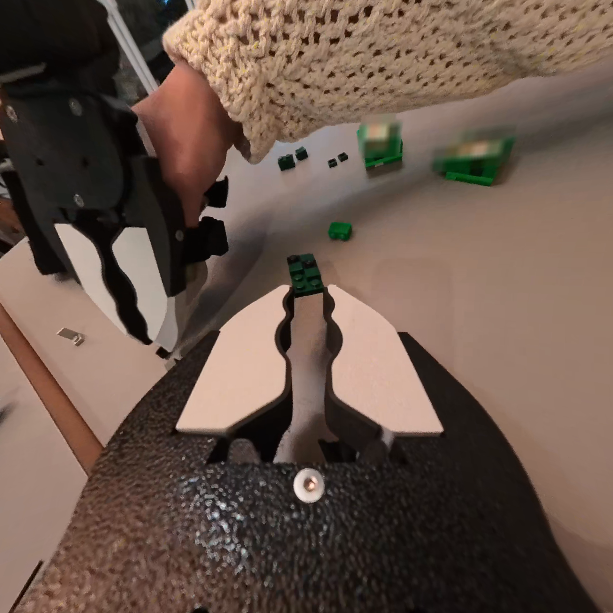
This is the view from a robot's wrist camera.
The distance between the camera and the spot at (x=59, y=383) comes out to 0.215 meters.
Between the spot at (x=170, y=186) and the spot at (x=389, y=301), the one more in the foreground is the spot at (x=170, y=186).
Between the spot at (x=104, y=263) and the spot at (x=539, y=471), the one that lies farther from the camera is the spot at (x=104, y=263).
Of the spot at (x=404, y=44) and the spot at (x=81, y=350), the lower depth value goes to the spot at (x=404, y=44).
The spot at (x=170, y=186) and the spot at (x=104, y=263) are 0.062 meters apart.
